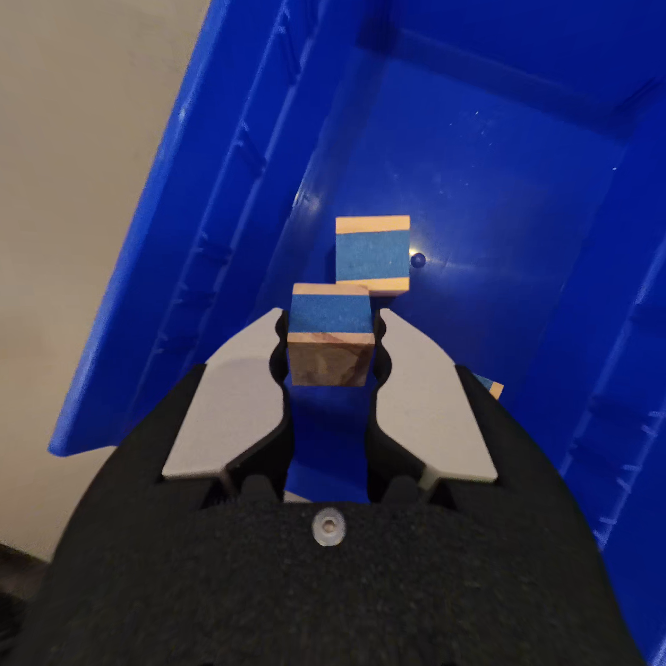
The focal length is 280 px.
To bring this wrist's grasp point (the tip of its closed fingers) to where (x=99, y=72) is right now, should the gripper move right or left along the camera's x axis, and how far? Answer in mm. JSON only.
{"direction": "left", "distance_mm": 160}

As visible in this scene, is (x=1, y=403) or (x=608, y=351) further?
(x=1, y=403)

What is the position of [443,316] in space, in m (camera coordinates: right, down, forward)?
(0.073, -0.011, 0.185)

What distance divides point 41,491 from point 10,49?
314 mm

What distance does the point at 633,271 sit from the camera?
0.456ft

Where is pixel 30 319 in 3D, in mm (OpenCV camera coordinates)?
(-218, -10, 202)

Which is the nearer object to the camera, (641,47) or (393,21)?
(641,47)

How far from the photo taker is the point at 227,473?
0.202ft

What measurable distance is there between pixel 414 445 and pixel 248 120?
0.137 metres

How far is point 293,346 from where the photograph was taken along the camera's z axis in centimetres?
12.4

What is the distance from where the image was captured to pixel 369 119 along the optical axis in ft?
0.598

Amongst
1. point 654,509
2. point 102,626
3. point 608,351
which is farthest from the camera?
point 608,351

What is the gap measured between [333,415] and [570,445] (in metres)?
0.129

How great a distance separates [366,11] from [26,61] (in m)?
0.235

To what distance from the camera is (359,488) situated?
0.146 metres

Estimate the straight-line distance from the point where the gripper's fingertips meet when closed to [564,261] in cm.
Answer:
15.8

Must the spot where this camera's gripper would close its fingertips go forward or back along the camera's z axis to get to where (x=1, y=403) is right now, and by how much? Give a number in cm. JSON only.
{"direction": "forward", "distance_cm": 6.2}

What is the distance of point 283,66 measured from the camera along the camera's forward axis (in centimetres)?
12.4

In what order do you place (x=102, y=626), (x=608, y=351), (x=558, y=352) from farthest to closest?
(x=558, y=352) → (x=608, y=351) → (x=102, y=626)

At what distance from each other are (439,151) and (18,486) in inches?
15.03

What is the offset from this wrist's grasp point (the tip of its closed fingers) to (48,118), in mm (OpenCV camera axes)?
(-198, -140, 51)

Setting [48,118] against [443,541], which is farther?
[48,118]

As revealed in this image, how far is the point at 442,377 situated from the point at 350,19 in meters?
0.209

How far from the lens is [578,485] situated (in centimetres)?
12.7

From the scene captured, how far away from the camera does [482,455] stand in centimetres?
6.5

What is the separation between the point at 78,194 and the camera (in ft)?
0.644

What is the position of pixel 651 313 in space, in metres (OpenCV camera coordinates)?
(0.142, -0.009, 0.125)
